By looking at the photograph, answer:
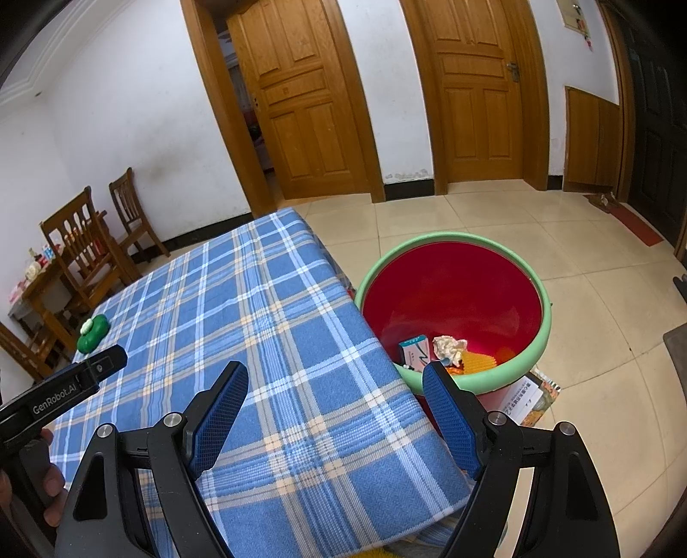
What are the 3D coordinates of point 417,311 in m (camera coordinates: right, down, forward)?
(0.136, 0.031, 0.439)

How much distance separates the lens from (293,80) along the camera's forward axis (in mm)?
1435

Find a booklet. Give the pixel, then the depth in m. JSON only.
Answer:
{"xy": [537, 399], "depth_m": 0.352}

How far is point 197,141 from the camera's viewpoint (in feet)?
4.844

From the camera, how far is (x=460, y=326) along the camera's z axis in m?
0.451

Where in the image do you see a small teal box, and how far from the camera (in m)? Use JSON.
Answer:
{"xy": [414, 349], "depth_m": 0.437}

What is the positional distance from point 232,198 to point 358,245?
1.099 metres

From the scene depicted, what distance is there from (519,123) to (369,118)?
1.246 metres

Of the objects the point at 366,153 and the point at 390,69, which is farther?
the point at 366,153

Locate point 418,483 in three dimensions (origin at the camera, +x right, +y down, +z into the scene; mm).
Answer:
(51, 120, 129)

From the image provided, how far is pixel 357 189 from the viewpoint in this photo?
6.294 feet

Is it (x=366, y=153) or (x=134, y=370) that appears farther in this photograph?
(x=366, y=153)

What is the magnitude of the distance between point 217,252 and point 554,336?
1050mm

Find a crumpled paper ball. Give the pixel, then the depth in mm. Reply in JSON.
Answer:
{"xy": [449, 347], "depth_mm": 463}

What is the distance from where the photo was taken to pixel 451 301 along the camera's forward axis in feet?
1.393

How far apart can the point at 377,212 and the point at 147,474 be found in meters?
1.699

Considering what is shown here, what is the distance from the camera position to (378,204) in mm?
1730

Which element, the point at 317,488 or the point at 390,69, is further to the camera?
the point at 390,69

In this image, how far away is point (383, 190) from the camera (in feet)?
5.539

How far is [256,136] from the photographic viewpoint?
2.000 metres
